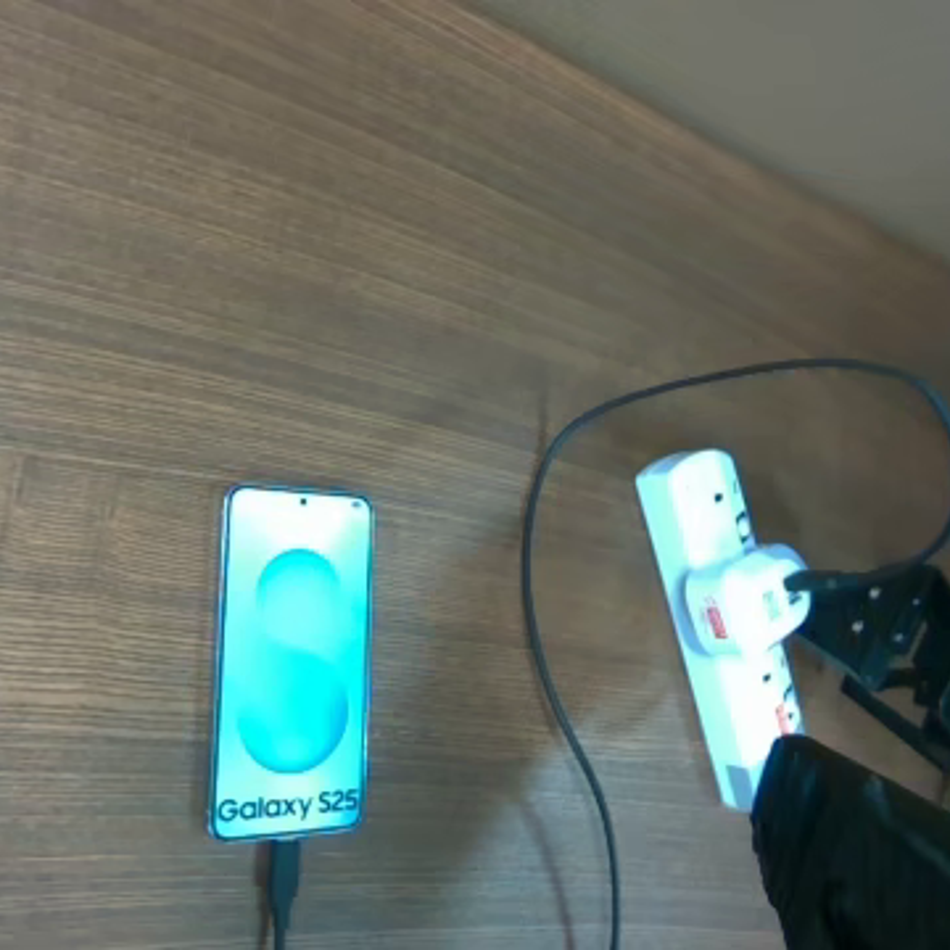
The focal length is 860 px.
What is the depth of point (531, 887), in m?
0.424
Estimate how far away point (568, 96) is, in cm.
49.0
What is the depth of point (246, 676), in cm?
35.6
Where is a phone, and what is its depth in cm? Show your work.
Position in the image: (288, 734)
Edge pixels: (285, 834), (299, 489)
Span in pixels = √((299 − 285)² + (834 − 489)²) = 345 px
Real span ≈ 14.5 cm
Depth = focal length × real span / span in pixels = 860 × 14.5 / 345 = 36.1 cm
